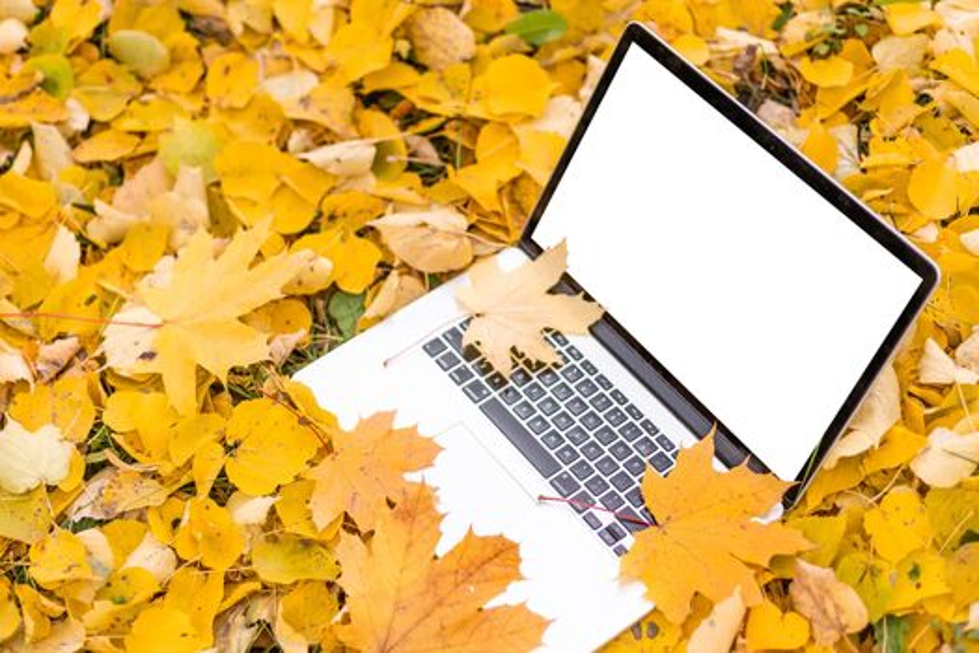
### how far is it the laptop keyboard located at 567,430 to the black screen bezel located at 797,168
about 27cm

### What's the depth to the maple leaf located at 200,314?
about 143cm

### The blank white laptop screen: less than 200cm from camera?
yes

